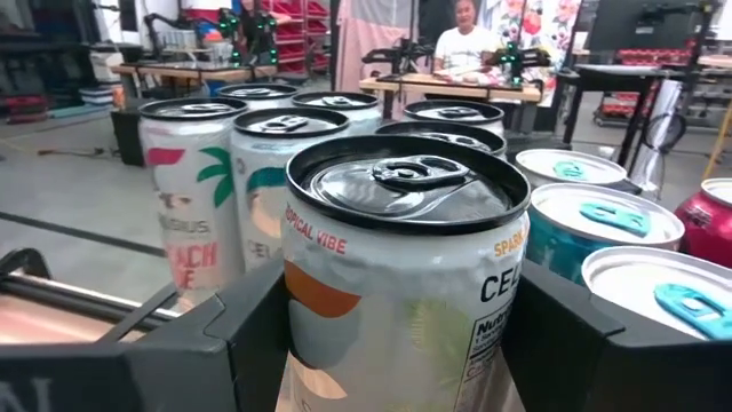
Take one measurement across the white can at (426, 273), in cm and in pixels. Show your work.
Real size ≈ 5.1 cm
Endpoints: (284, 272), (520, 275)
Size in the image = √((520 − 284)² + (275 − 272)²) = 236 px
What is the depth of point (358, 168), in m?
0.090
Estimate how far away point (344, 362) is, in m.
0.078
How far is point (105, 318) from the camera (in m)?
0.470
